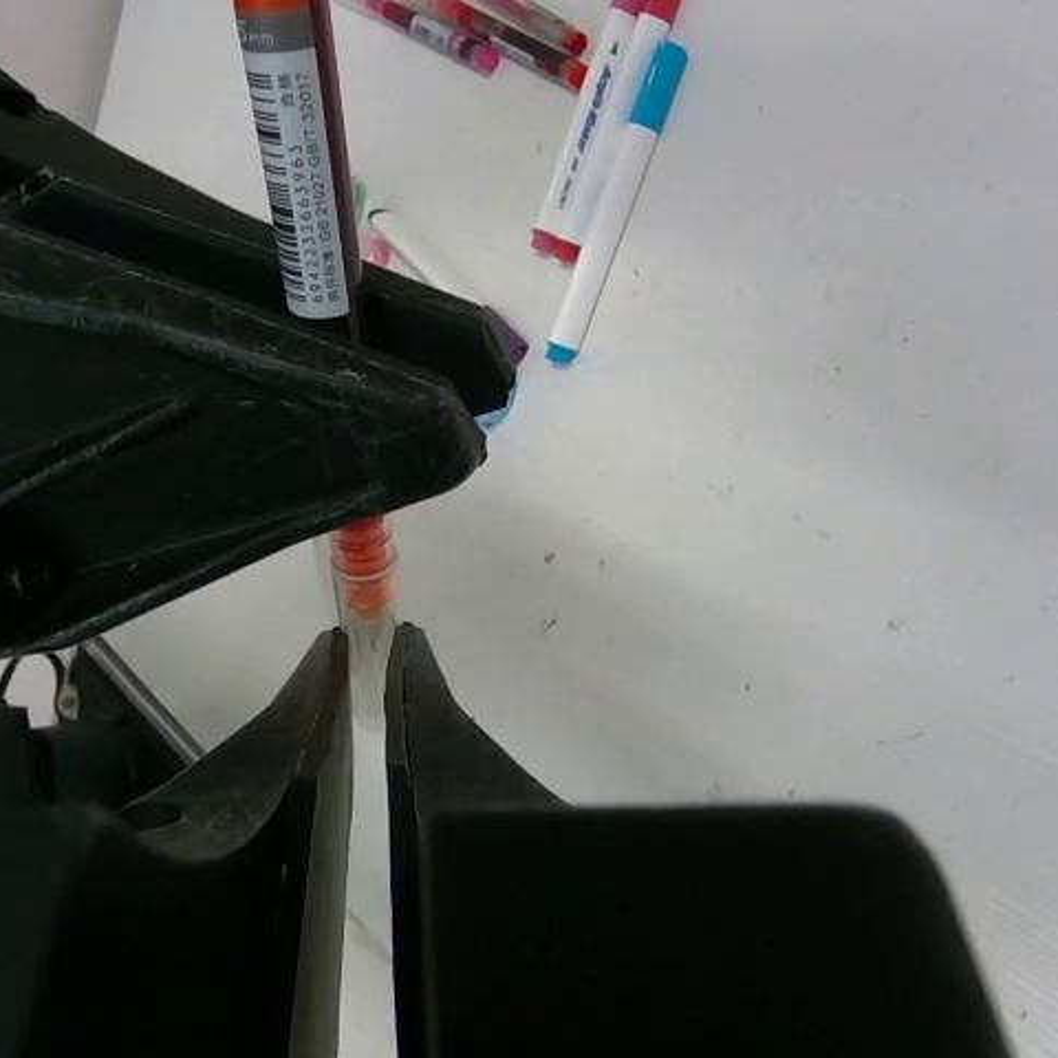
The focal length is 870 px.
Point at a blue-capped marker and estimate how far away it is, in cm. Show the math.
Pixel: (671, 60)
Edges: (558, 365), (675, 44)
Apparent size = √((675 - 558)² + (365 - 44)²) = 342 px
Physical size ≈ 12.3 cm
Depth = focal length × physical size / apparent size = 870 × 12.3 / 342 = 31.3 cm
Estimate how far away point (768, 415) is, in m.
0.294
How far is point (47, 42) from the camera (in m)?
0.658
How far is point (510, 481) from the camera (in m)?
0.370
